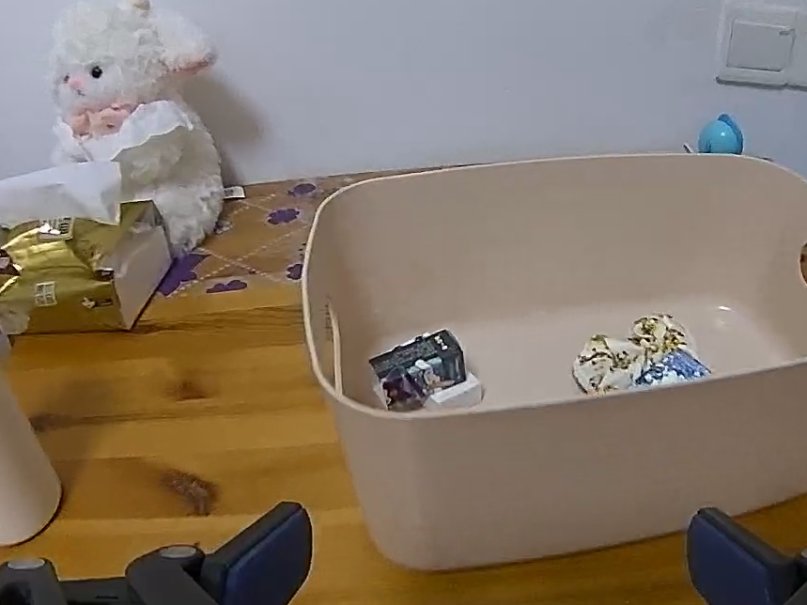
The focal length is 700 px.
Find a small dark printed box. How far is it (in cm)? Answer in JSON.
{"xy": [421, 370], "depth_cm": 38.6}
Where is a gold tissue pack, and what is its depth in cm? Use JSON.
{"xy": [73, 271], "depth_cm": 45.9}
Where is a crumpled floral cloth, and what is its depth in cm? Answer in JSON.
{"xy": [637, 356], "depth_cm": 42.2}
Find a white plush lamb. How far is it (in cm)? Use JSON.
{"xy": [134, 112], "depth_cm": 49.6}
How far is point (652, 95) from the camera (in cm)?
69.3
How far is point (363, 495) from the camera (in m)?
0.29
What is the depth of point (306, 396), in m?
0.43
